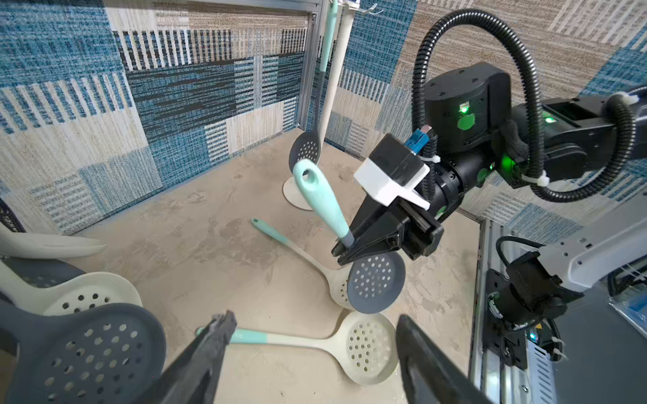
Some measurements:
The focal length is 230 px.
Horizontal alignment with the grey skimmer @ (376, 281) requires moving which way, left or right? right
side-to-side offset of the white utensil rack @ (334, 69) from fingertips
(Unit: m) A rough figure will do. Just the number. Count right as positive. +0.04
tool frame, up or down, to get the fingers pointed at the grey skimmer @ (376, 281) down
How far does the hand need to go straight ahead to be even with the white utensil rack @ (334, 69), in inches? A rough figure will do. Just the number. 17
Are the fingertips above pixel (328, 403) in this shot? yes
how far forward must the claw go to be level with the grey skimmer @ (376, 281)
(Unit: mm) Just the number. 169
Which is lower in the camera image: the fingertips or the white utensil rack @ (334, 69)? the fingertips
